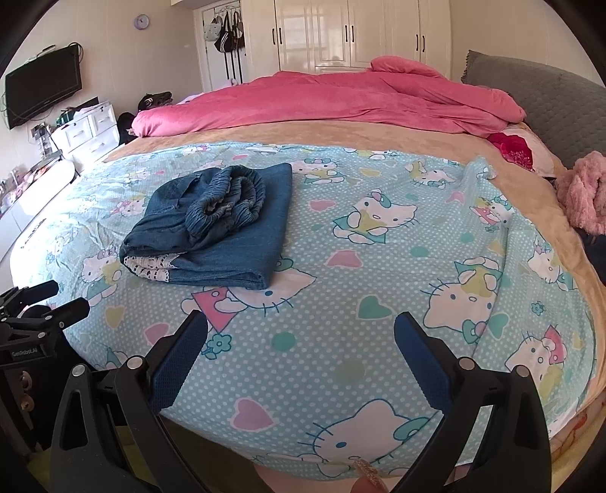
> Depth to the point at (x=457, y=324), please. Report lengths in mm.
164 mm or so.
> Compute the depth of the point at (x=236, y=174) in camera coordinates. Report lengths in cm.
The depth is 27.1 cm.
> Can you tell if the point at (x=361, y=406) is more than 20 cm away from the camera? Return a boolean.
false
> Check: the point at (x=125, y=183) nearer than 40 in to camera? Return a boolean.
true
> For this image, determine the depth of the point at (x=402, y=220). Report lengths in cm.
28.1 cm.
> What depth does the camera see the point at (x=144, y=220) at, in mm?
222 mm, roughly.
